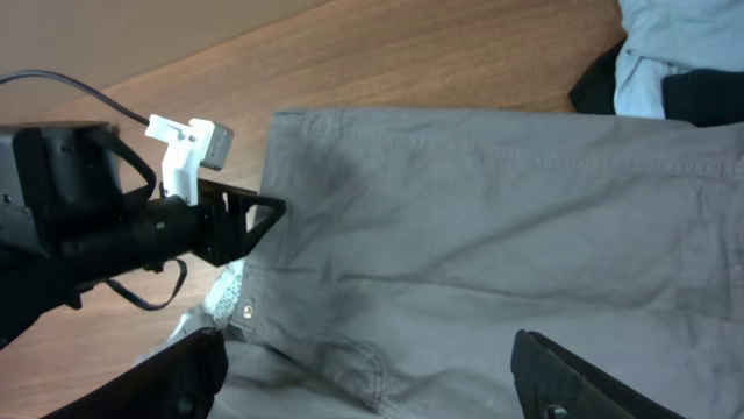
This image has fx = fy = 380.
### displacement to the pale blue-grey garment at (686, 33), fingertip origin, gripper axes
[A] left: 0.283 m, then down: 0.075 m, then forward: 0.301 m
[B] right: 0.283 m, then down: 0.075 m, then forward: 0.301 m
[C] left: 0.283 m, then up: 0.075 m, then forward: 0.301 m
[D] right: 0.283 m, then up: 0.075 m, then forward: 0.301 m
[D] right: 0.283 m, then up: 0.075 m, then forward: 0.301 m

